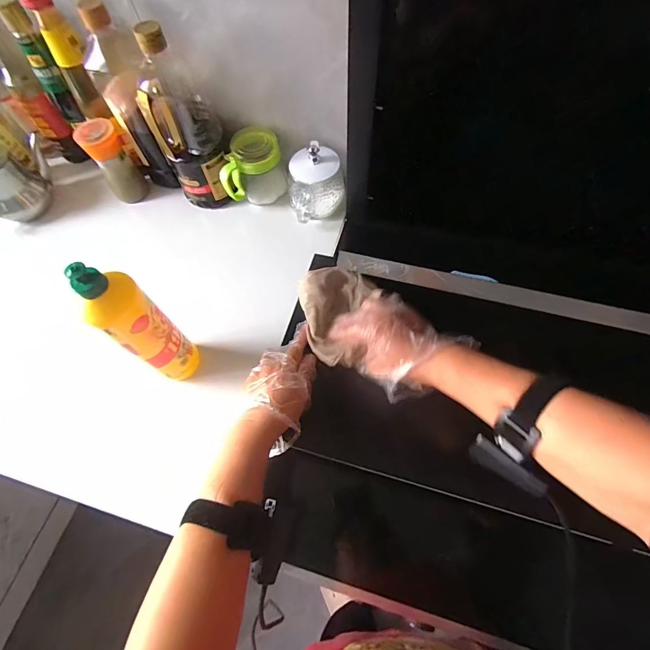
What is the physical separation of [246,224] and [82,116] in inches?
13.40

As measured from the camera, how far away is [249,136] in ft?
1.92

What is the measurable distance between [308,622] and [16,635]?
3.026 ft

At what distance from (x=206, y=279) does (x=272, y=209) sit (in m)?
0.17

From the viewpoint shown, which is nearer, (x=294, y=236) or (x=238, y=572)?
(x=238, y=572)

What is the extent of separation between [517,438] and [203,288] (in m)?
0.52

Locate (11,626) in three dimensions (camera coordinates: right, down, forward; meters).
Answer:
(-0.951, 0.914, 1.087)

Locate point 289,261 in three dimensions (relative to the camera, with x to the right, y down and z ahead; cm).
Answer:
(-6.4, -11.4, 63.8)

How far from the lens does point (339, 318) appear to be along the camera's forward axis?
17.18 inches

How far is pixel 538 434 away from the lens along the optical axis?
298 mm

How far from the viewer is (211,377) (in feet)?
3.00

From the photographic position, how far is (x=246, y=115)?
0.63 meters

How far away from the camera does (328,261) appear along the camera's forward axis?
0.52 m

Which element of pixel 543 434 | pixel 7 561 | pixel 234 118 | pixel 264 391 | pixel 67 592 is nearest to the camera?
pixel 543 434

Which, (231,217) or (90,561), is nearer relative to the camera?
(231,217)

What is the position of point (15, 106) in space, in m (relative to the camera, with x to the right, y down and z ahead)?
(-0.575, -0.407, 0.666)

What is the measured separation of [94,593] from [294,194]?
159.3 centimetres

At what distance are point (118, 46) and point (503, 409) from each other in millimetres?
683

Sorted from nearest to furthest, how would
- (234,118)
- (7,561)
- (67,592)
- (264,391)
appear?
1. (264,391)
2. (234,118)
3. (7,561)
4. (67,592)

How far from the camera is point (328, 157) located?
1.896ft

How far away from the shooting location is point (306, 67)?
1.671ft

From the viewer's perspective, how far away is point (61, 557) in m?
1.24

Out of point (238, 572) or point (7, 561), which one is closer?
point (238, 572)
